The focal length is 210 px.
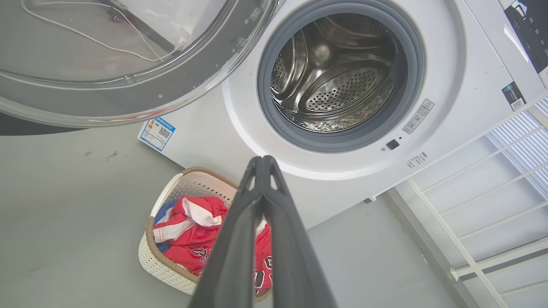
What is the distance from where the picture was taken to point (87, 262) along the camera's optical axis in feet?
1.289

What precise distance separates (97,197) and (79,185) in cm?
4.9

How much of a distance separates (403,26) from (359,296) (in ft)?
3.146

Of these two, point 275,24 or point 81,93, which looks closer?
point 81,93

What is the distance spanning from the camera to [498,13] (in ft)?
1.087

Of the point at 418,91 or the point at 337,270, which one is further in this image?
the point at 337,270

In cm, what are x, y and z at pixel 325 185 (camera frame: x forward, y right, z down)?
(59.4, 15.0, 10.7)

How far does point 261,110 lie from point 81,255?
1.571 ft

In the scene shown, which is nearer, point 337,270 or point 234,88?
point 234,88

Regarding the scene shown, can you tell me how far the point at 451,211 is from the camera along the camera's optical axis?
1651 millimetres

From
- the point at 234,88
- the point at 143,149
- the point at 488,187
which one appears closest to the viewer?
the point at 234,88

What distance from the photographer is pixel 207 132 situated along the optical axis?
544 mm

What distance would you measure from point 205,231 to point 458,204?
6.580ft

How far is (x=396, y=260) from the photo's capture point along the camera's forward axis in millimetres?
1210

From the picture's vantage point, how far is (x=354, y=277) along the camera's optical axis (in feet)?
2.914

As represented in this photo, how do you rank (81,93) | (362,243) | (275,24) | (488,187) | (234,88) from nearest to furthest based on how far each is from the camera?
1. (81,93)
2. (275,24)
3. (234,88)
4. (362,243)
5. (488,187)

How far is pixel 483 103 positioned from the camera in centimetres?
41.2

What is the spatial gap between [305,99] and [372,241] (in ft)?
2.940

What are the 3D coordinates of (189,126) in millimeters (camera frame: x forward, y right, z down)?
(541, -215, -57)

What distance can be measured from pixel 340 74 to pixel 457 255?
1.898 m

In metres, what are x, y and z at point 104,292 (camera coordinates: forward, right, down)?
(0.383, -0.323, 0.279)

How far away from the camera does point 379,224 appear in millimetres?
1370

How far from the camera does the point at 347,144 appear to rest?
0.535 meters
